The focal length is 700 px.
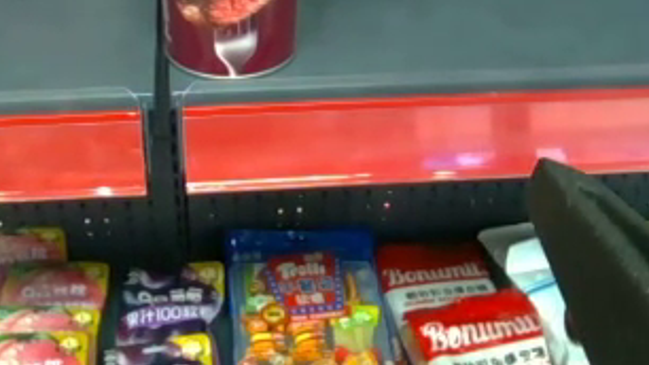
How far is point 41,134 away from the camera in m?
0.30

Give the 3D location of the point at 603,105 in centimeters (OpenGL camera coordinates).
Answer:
(12.6, 3.5, -34.6)

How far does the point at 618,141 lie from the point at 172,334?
462 millimetres

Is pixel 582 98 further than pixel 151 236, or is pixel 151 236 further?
pixel 151 236

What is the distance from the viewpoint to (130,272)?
728mm

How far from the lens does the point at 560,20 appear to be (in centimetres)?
39.1

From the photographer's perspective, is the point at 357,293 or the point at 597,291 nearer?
the point at 597,291

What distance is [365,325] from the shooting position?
0.69 m

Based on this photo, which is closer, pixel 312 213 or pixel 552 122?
pixel 552 122

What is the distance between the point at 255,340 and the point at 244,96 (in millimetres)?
395

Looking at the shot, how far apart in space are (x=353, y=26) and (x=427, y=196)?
0.45 metres

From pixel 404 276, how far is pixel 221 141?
481mm

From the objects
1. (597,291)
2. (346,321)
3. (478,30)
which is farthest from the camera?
(346,321)

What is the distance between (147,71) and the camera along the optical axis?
32.7 centimetres

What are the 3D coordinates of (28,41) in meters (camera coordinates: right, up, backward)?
(-0.152, 0.073, -0.343)

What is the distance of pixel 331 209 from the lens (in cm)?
78.8

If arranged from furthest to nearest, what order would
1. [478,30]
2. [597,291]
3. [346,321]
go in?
1. [346,321]
2. [478,30]
3. [597,291]

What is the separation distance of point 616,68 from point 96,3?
0.881 ft

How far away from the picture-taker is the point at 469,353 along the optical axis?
26.71 inches

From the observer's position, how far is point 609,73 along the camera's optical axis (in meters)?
0.35

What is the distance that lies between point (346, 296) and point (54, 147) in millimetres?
458

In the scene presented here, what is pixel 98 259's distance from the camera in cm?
75.6

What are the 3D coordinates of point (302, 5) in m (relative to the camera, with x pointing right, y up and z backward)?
(-0.013, 0.098, -0.393)
